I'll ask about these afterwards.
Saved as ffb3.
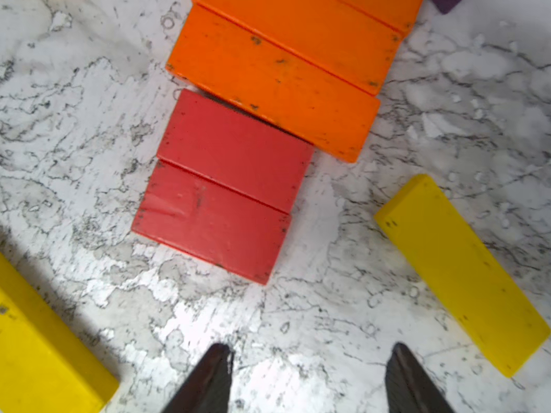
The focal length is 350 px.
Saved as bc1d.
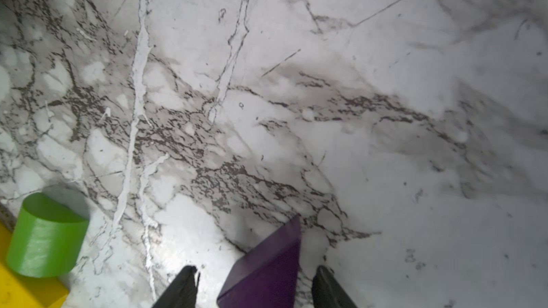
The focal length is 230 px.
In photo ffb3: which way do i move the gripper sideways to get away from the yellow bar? left
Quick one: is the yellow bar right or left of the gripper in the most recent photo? left
